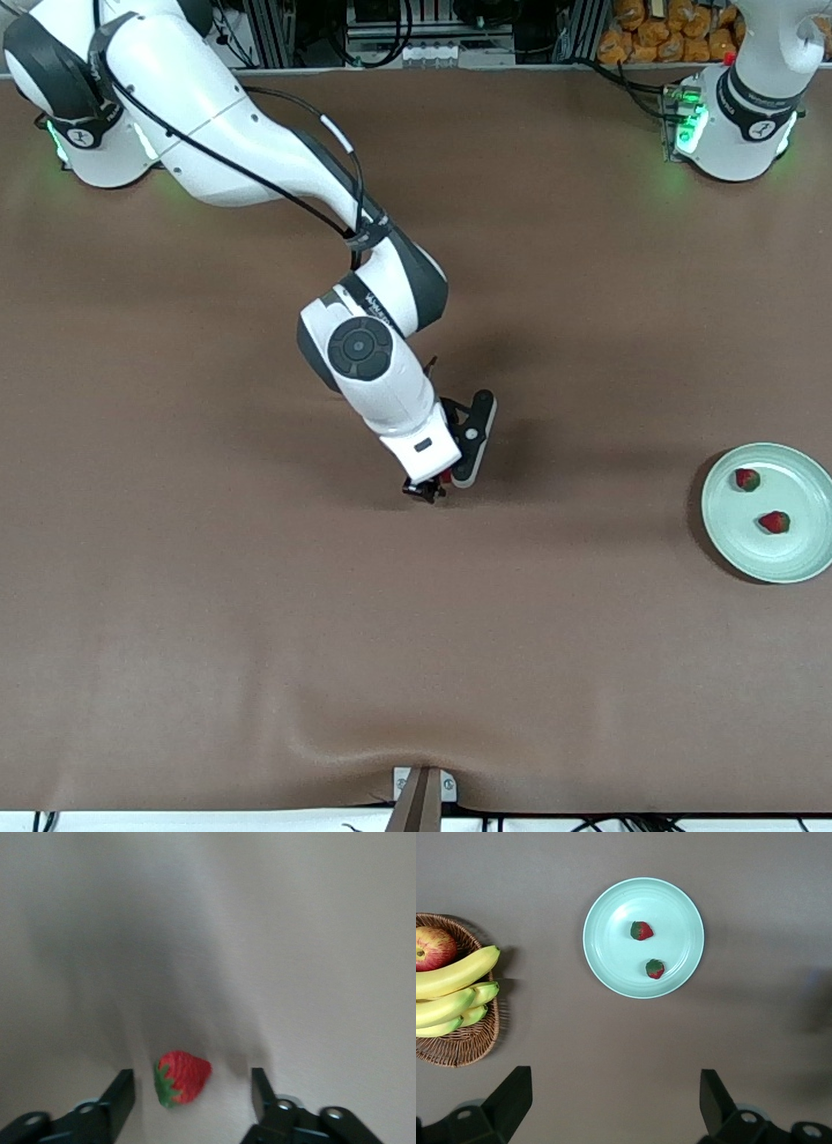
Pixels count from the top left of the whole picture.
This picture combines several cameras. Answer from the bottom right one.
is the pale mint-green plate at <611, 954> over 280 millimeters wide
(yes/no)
No.
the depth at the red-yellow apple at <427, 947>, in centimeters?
~43.5 centimeters.
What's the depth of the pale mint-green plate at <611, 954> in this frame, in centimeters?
~49.5 centimeters.
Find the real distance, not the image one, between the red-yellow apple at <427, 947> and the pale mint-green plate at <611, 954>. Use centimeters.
~28.3 centimeters.
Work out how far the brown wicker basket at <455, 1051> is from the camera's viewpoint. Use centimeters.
~53.8 centimeters.
